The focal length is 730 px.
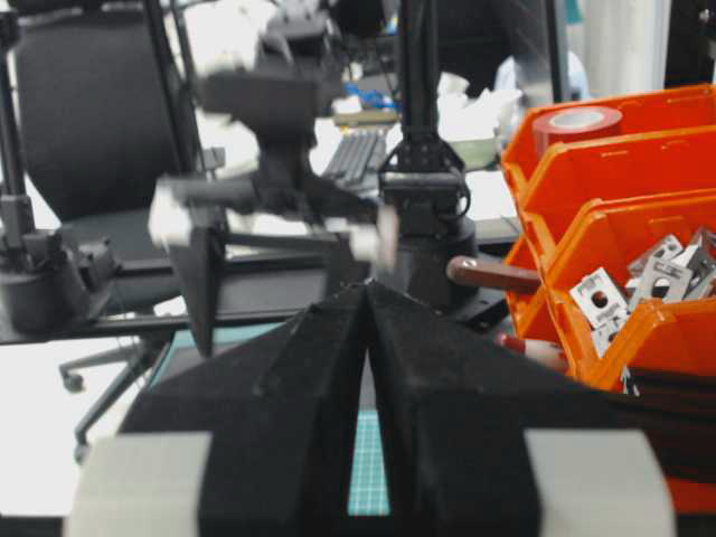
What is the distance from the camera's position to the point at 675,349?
1.002ft

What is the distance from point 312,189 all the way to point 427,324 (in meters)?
0.38

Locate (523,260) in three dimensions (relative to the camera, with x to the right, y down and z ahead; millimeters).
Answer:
(133, -15, 572)

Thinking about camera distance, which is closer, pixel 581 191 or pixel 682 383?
pixel 682 383

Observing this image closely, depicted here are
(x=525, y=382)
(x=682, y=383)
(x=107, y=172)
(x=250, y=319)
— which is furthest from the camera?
(x=107, y=172)

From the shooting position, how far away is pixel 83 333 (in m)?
0.77

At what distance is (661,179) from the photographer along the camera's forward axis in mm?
467

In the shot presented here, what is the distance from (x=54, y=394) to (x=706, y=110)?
1765 millimetres

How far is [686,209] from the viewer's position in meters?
0.38

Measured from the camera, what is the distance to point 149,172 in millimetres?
1701

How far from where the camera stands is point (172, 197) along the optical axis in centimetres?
45.0

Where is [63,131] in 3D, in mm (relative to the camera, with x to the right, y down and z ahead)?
(-669, -339, 1673)

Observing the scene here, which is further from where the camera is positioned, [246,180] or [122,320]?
[122,320]

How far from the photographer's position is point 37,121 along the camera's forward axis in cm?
165.8

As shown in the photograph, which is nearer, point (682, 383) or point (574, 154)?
point (682, 383)

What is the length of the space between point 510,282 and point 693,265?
163 millimetres

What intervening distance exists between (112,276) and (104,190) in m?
0.97

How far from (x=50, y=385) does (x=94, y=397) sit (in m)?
0.16

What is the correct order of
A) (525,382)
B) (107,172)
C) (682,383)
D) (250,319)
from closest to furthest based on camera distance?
(525,382)
(682,383)
(250,319)
(107,172)

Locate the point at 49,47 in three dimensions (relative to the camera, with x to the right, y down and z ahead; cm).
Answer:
(-69.2, -52.7, 165.4)

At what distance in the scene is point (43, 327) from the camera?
2.461 ft

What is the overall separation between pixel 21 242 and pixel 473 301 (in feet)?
1.44

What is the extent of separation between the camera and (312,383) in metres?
0.07
